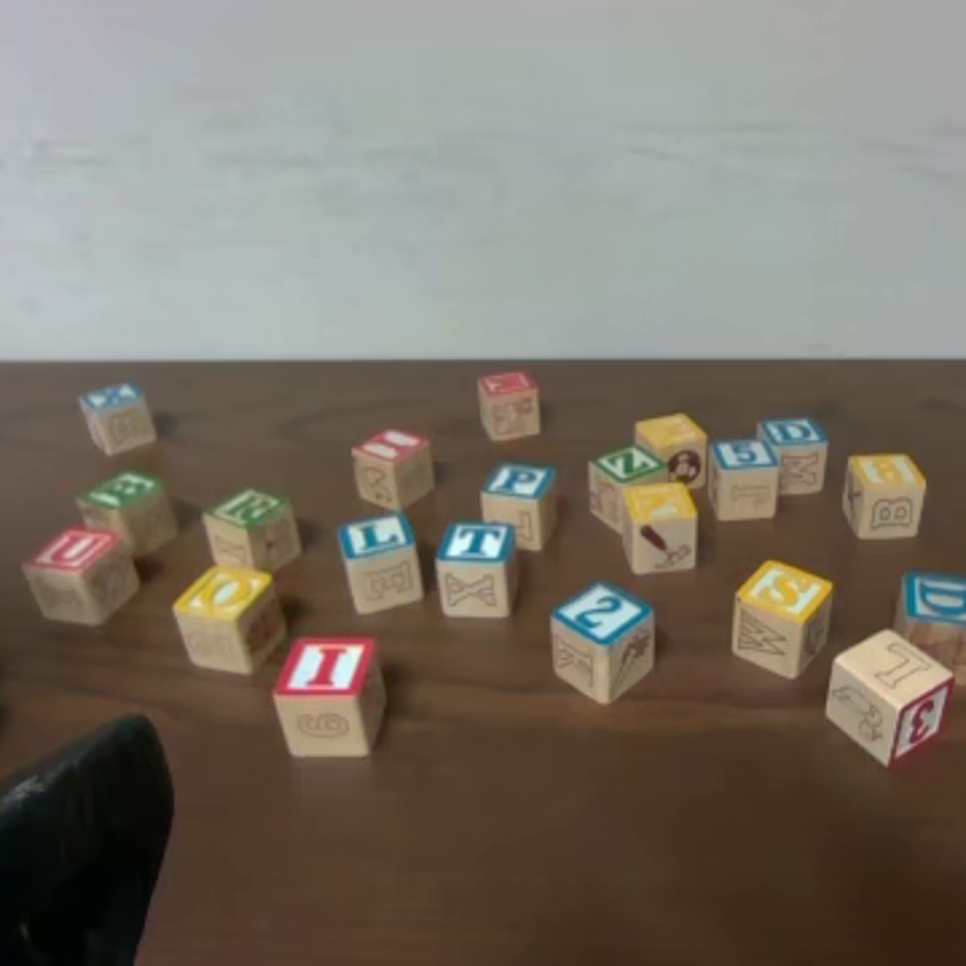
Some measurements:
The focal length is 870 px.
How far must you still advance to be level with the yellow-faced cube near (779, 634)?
Roughly 0.214 metres.

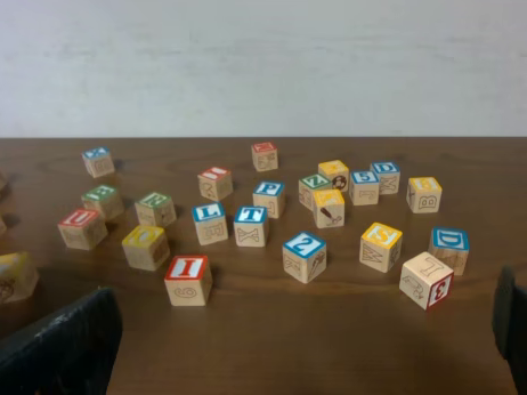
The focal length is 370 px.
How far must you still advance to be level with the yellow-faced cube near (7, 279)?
Roughly 0.177 metres.

